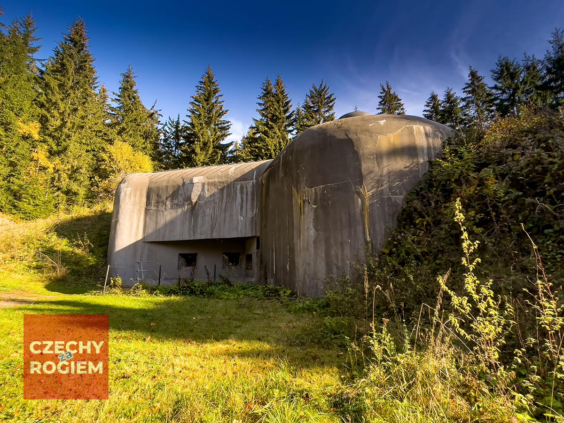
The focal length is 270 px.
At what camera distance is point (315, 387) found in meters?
2.43

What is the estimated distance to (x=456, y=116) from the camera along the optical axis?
22.2 meters

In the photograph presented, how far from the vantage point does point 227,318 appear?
5.28 metres

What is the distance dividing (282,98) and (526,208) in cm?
2328

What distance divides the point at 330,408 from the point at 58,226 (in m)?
18.6

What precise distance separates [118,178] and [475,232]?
2331cm

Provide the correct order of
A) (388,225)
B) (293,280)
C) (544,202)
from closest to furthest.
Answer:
(544,202)
(388,225)
(293,280)

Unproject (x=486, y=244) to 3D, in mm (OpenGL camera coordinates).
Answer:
(3565, -570, -4688)

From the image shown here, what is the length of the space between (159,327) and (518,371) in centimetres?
475

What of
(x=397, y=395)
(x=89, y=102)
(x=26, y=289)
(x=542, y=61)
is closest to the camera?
(x=397, y=395)

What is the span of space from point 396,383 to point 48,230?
728 inches

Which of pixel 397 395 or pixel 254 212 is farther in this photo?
pixel 254 212

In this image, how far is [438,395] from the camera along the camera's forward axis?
1.92 meters

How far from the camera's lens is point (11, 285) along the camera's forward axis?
30.5ft

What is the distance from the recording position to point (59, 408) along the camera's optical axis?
6.90ft

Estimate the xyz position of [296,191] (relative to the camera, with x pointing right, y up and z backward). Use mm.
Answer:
(424, 572, -7691)

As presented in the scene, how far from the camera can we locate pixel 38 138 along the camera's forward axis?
19.8 m

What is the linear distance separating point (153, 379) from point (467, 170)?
22.5ft

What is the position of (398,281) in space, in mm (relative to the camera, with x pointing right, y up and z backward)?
(2112, -1267, -4875)

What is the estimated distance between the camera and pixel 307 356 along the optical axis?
10.4 ft

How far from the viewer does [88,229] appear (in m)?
15.3

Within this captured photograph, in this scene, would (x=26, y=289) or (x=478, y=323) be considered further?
(x=26, y=289)

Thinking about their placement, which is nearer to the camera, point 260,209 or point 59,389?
point 59,389
